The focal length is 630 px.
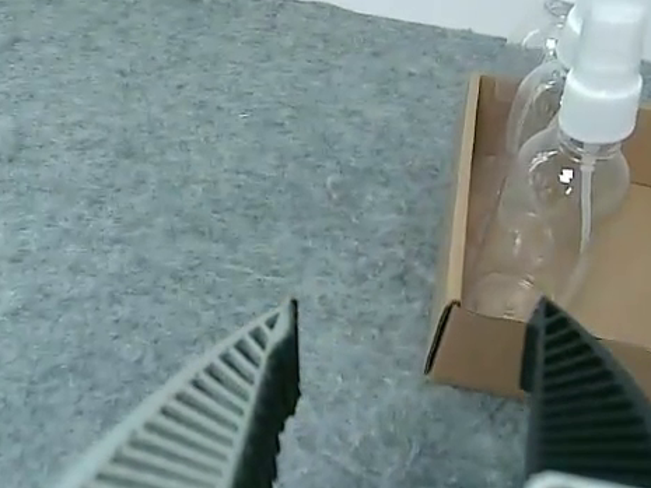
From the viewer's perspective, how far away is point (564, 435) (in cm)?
9.0

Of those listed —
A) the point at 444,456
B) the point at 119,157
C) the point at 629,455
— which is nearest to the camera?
the point at 629,455

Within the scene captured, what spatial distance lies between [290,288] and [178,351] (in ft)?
0.20

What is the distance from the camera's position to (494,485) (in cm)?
25.3

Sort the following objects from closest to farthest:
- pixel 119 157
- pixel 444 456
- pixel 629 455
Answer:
pixel 629 455
pixel 444 456
pixel 119 157

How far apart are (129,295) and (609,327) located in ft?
0.77

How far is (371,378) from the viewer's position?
279 mm

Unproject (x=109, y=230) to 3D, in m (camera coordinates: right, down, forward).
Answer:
(-0.111, -0.007, 0.334)

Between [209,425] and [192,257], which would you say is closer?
[209,425]

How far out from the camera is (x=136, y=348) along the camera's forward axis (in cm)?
28.8

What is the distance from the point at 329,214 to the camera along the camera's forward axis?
354 mm

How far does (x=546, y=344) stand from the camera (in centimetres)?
11.2

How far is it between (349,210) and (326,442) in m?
0.14

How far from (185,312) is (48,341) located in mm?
58

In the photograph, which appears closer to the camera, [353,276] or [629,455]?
[629,455]

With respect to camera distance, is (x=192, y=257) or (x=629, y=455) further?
(x=192, y=257)

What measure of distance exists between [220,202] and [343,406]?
142mm

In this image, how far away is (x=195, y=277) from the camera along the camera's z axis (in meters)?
0.32

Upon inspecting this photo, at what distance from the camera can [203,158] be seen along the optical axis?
0.38m

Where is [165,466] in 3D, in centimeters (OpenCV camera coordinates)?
(-2.1, 3.0, 8.8)

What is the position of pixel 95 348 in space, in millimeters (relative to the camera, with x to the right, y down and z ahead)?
(-100, 46, 287)

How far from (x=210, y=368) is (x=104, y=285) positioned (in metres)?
0.22

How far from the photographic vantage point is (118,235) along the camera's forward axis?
332 mm
